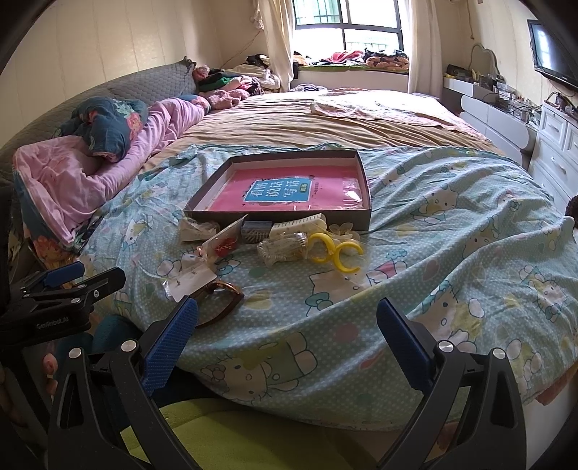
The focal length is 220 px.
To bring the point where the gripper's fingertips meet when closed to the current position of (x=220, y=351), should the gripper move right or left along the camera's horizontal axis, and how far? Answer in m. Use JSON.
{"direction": "left", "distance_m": 0.072}

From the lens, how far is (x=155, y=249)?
1.111 feet

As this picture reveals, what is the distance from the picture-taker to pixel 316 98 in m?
1.167

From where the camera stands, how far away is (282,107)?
3.536 ft

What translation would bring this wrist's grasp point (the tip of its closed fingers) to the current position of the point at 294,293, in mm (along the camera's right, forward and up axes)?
(7, 118, -27)

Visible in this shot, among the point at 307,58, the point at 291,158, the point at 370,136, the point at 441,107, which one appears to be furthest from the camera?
the point at 307,58

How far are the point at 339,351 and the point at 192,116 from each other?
136.0 cm

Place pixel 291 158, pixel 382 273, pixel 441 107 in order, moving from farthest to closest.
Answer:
pixel 441 107, pixel 291 158, pixel 382 273

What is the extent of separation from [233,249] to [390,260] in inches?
8.25

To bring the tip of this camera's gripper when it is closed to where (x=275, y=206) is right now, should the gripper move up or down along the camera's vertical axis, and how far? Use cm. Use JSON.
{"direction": "up", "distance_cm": 9.0}

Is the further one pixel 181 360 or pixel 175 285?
pixel 175 285

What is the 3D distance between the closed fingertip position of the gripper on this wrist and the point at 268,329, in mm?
108

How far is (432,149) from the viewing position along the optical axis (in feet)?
1.483

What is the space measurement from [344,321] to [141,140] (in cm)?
94.1

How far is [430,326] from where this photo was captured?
18.4 cm

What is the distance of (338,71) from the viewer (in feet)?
7.117

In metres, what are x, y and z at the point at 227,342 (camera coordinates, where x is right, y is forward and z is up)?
(-0.064, 0.214, -0.113)

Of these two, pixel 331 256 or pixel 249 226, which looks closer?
pixel 331 256

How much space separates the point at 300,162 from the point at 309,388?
1.437 feet

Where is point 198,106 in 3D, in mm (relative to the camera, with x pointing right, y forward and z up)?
(-597, 1222, 886)

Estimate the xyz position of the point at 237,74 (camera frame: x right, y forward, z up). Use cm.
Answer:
(-52.2, 182.3, 170.4)

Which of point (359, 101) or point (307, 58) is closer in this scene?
point (359, 101)

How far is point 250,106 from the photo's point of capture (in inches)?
49.46

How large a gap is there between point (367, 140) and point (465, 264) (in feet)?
1.599

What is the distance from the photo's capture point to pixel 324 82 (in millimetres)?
2303

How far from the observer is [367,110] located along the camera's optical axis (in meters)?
0.852

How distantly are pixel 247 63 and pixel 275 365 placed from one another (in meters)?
3.057
